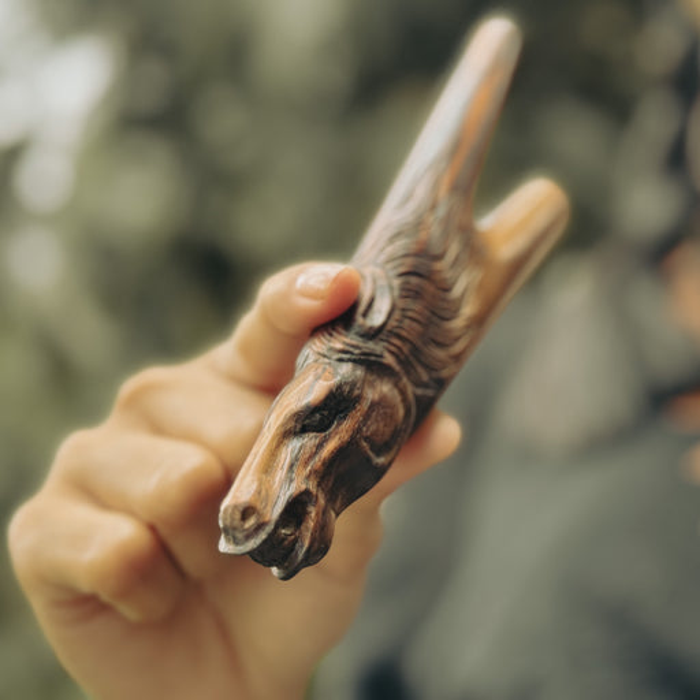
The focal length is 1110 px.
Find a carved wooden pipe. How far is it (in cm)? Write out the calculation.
Pixel: (395, 323)
Opposite edges: (264, 565), (518, 36)
Size in the image = √((518 − 264)² + (565 − 36)²) = 587 px
True size ≈ 12.5 cm
Distance = focal length × true size / size in the image = 1110 × 12.5 / 587 = 23.6 cm
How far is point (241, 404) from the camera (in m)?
0.257
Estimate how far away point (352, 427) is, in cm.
21.5
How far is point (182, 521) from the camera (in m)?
0.253
